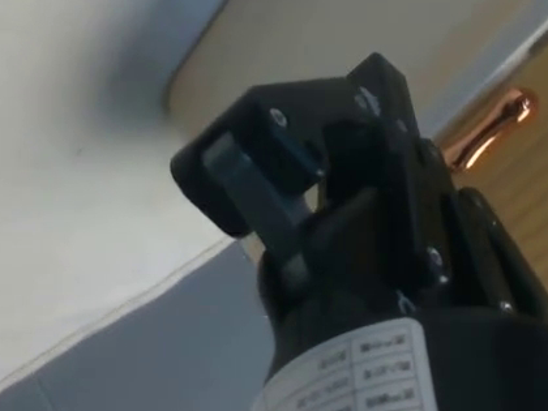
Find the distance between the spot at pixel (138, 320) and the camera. 136.2 cm.
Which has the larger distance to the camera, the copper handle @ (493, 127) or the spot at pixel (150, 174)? The spot at pixel (150, 174).
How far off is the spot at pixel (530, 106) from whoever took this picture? 30.7 cm.
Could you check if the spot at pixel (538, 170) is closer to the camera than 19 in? Yes.
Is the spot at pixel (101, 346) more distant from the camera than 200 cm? No.
